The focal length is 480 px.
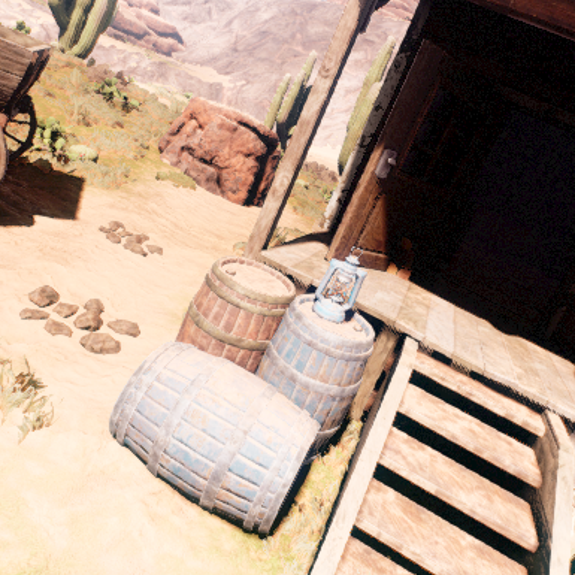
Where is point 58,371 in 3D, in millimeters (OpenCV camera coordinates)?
(-1408, 489, 3252)

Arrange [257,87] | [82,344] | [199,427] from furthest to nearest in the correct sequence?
[257,87]
[82,344]
[199,427]

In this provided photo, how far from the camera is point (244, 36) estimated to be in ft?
143

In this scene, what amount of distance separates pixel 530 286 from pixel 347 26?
6.80 metres

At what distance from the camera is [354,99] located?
108ft

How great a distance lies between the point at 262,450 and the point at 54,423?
3.70ft

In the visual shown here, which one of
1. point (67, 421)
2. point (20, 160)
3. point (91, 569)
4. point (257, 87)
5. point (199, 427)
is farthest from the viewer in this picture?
point (257, 87)

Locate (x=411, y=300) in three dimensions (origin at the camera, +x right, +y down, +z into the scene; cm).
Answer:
(117, 11, 444)

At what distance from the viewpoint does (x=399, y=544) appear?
2.77m

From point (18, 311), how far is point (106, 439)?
1.36m

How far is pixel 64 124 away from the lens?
8232 millimetres

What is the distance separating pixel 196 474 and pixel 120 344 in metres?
1.43

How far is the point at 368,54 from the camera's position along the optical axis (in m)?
34.7

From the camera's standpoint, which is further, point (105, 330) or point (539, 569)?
point (105, 330)

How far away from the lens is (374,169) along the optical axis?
13.9ft

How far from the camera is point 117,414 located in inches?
110

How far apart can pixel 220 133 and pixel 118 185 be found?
7.33ft

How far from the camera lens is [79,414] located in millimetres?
2962

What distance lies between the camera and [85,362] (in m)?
3.45

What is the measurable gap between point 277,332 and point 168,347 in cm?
73

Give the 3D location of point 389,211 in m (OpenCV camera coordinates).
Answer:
(1.02, -0.77, 4.62)

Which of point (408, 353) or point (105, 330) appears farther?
point (105, 330)
